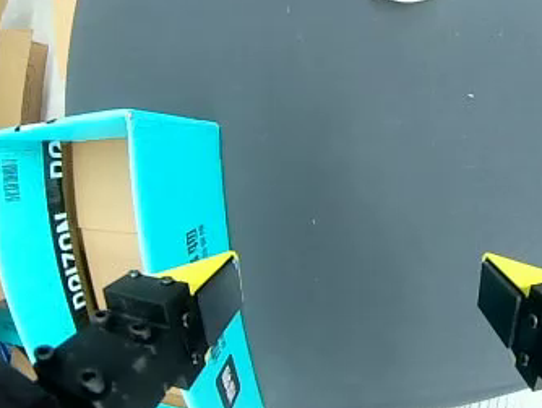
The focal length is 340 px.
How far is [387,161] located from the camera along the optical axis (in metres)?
0.297

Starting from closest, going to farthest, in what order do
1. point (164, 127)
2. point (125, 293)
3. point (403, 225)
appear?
point (125, 293) < point (164, 127) < point (403, 225)

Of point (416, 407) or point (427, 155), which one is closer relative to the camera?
point (427, 155)

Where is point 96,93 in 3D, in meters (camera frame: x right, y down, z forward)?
(-0.217, -0.116, 0.361)

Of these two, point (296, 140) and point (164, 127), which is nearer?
point (164, 127)

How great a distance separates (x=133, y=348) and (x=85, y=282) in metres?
0.401

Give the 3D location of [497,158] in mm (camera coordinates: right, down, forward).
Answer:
(211, -37, 271)

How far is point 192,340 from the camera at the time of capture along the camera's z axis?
0.092 meters

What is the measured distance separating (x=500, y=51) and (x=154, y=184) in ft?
1.054

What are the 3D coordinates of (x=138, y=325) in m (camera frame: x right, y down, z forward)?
(-0.035, 0.032, 0.080)

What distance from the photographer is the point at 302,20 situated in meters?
0.289

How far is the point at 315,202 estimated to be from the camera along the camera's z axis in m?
0.320

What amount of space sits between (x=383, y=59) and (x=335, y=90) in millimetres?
54

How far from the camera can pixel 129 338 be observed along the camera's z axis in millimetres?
75

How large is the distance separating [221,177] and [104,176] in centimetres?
15.1

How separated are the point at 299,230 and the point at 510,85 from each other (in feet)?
0.821

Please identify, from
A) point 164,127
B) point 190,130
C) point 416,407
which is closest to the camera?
point 164,127

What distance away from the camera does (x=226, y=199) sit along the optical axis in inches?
13.41

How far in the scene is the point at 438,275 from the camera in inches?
12.10

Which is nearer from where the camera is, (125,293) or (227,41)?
(125,293)

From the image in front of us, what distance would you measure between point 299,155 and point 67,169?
28.9 centimetres

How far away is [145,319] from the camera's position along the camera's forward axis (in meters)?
0.082

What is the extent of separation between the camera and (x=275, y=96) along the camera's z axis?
309 mm
